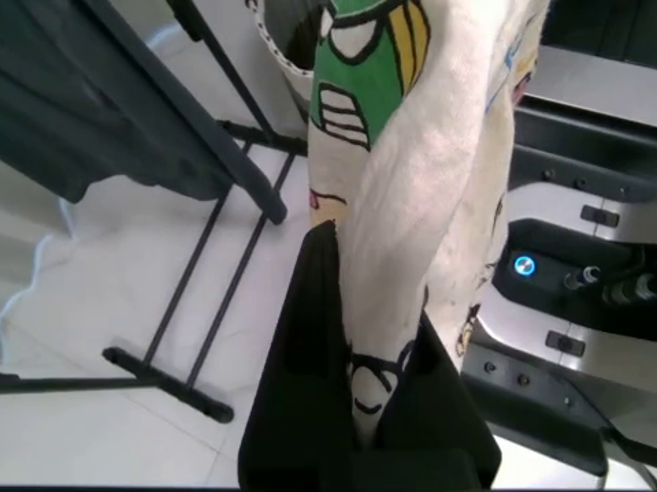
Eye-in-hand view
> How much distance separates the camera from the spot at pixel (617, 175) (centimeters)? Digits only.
38.0
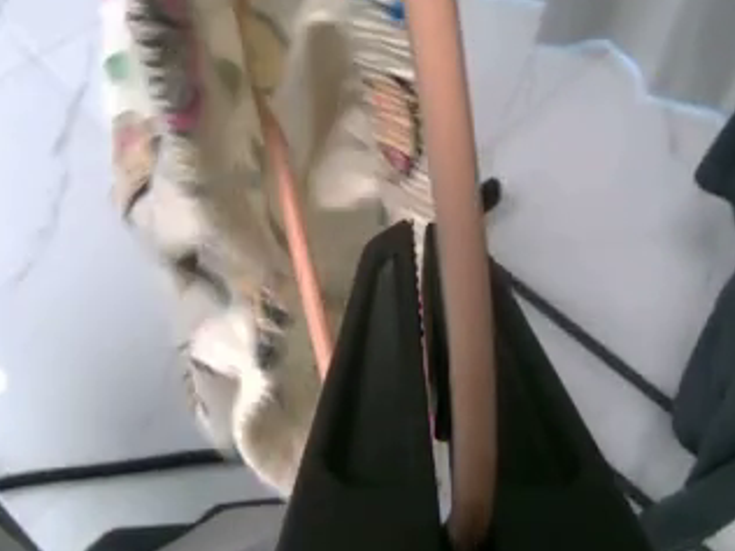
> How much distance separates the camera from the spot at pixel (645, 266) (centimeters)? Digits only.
123.3
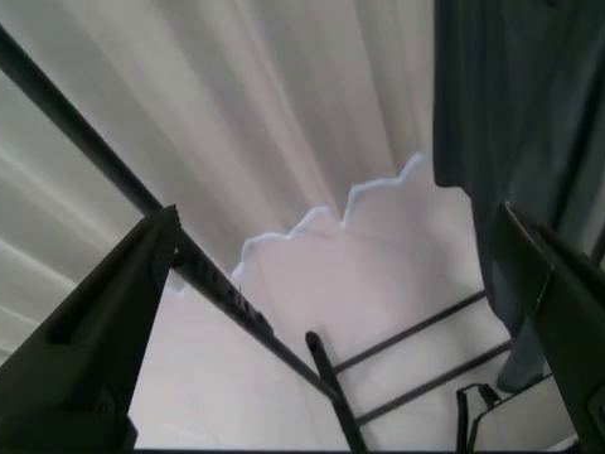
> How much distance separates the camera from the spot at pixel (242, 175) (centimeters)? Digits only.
118.5
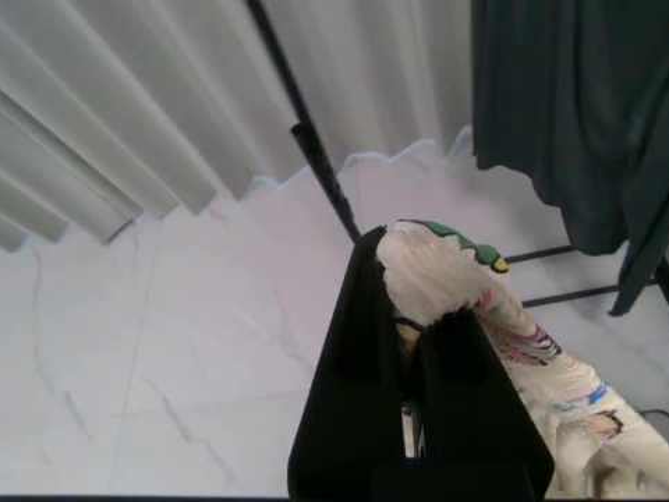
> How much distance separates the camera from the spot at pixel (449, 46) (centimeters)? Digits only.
123.3
